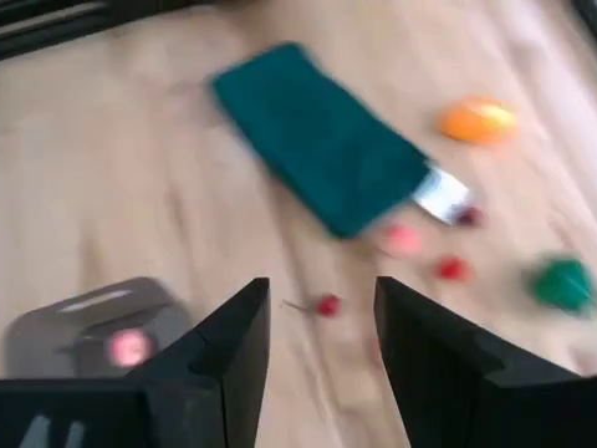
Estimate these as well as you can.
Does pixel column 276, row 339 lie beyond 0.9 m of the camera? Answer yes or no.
No
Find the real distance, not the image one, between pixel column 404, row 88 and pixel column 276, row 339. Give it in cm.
Estimated: 31.1 cm.
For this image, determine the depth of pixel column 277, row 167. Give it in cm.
Somewhere near 42.8 cm.
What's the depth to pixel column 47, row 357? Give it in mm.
I'd say 363 mm.
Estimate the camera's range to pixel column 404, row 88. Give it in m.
The depth is 0.465 m.
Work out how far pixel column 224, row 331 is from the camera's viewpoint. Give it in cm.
The depth is 7.3 cm.
